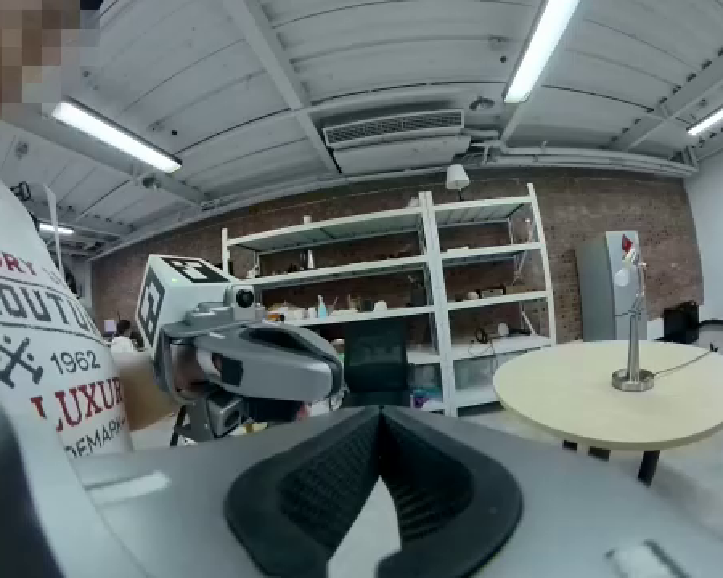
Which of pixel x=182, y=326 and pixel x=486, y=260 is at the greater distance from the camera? pixel x=486, y=260
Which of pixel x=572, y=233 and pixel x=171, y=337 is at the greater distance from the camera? pixel x=572, y=233
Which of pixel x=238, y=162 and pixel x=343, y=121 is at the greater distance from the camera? pixel x=238, y=162
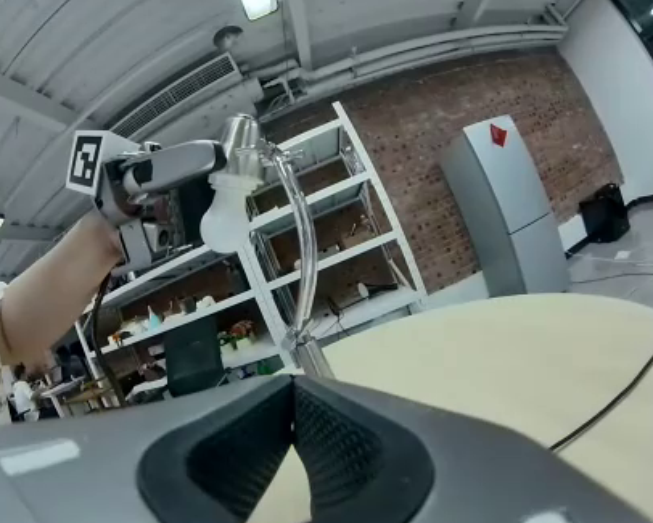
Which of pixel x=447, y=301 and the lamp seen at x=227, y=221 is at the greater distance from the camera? pixel x=447, y=301
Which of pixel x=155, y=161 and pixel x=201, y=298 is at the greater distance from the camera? pixel x=201, y=298
